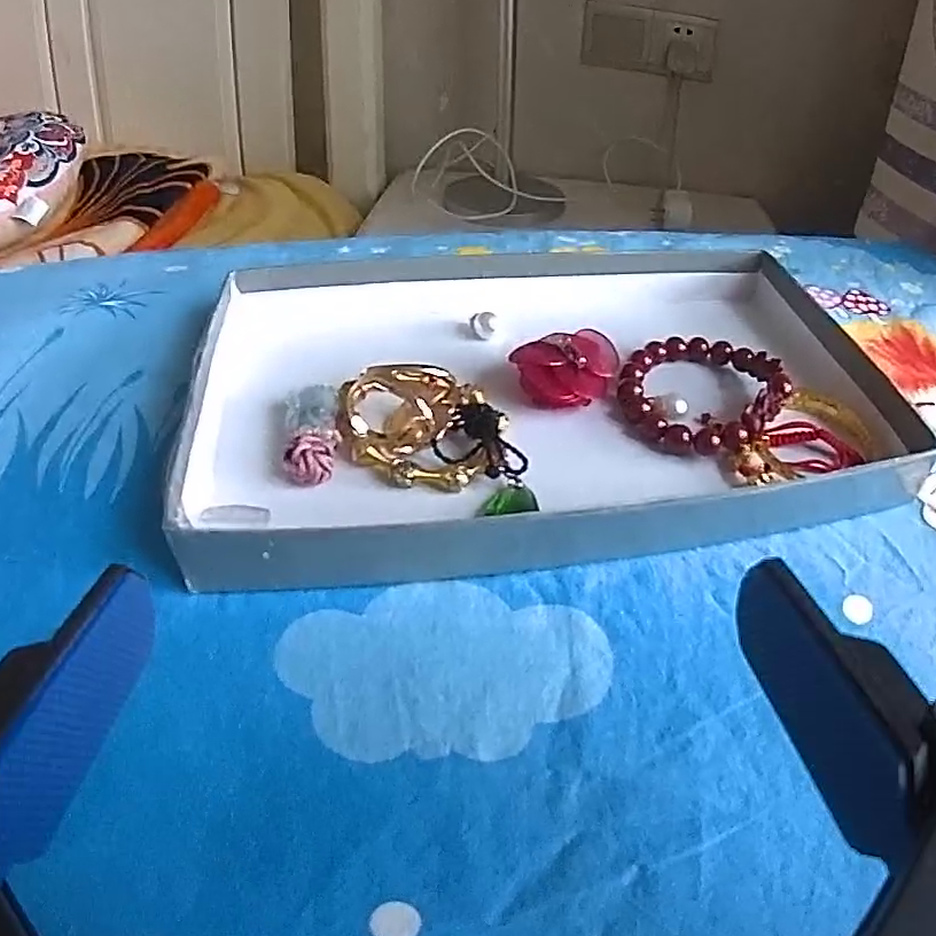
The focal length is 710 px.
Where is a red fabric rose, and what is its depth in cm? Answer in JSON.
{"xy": [566, 371], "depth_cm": 28.4}
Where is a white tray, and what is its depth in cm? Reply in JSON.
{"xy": [318, 531], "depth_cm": 20.2}
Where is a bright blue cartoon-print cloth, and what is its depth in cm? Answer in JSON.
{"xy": [508, 842], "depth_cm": 15.4}
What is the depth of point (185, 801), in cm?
15.8
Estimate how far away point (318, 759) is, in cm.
17.3
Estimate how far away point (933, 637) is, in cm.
19.6
